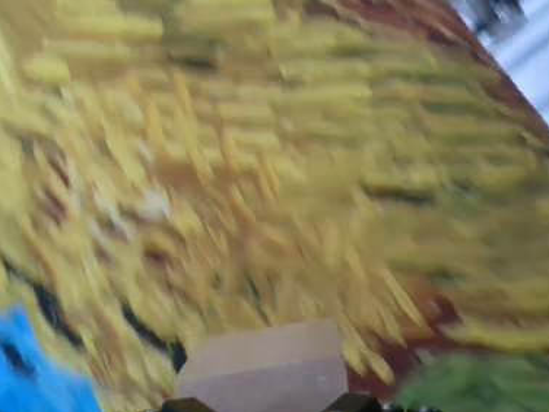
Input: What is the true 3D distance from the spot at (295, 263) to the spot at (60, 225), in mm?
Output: 194
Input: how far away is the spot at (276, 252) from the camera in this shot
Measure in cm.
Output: 53.9
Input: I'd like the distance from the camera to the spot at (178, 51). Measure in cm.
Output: 53.7
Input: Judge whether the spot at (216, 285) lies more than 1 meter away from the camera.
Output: no
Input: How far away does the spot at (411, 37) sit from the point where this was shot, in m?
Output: 0.533
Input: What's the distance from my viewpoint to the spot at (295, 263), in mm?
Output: 538
